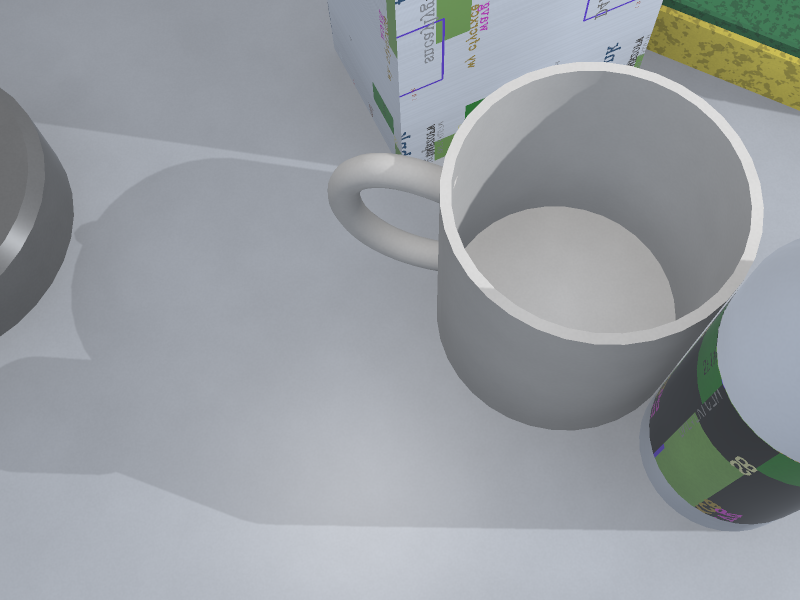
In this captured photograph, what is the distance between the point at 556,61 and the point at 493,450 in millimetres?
135

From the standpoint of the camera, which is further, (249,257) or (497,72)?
(249,257)

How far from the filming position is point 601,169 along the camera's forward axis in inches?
11.79

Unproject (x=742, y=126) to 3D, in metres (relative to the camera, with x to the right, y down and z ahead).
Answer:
(0.128, -0.065, 0.342)

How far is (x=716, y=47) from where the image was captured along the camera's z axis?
335 mm

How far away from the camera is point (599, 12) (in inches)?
11.89

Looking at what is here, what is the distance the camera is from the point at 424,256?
29.9cm

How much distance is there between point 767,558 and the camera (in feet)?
0.93

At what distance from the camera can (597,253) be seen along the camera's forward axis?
0.32 m

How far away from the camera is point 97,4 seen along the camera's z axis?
0.37 meters

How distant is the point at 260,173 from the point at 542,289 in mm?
113

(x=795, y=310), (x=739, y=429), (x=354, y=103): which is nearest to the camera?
(x=795, y=310)

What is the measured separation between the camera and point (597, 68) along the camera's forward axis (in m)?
0.25

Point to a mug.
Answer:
(573, 237)

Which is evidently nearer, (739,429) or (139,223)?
(739,429)

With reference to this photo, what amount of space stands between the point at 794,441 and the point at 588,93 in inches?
4.54

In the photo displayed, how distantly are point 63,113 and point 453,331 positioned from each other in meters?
0.18

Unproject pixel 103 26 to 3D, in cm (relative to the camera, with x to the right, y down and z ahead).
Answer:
(-11.9, -11.0, 36.8)
